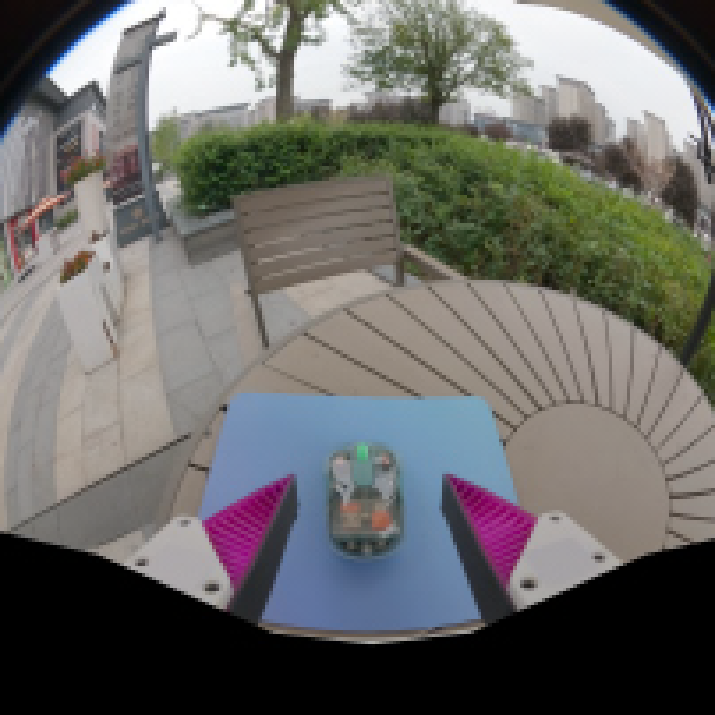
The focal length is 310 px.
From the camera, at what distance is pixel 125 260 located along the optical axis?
2.980m

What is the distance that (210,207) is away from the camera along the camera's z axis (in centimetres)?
257.0

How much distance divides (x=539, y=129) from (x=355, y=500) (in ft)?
22.001

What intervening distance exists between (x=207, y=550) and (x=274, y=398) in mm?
236

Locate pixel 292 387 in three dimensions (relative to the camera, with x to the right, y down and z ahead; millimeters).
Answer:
(-71, 32, 329)

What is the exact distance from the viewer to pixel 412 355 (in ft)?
1.194

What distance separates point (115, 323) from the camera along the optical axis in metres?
1.781

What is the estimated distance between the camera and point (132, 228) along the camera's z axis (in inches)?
128.68

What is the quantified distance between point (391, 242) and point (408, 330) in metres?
0.612

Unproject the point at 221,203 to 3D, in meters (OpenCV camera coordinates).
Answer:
(-1.384, -1.546, 2.615)

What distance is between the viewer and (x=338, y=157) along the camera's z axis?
2948 mm

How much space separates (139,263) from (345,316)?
358.8 cm

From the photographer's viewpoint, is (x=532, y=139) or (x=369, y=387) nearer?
(x=369, y=387)

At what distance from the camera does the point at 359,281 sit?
6.857ft

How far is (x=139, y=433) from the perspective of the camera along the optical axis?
3.741ft

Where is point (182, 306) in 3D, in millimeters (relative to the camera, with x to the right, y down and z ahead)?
(-1264, -372, 1952)

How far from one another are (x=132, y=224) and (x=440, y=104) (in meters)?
6.005

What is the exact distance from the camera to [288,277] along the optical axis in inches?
33.19

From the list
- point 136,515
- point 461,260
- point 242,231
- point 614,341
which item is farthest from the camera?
point 461,260

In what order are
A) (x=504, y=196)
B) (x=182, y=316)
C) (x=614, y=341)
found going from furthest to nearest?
(x=182, y=316)
(x=504, y=196)
(x=614, y=341)

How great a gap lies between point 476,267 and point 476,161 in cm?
128.0

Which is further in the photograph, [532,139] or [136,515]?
[532,139]
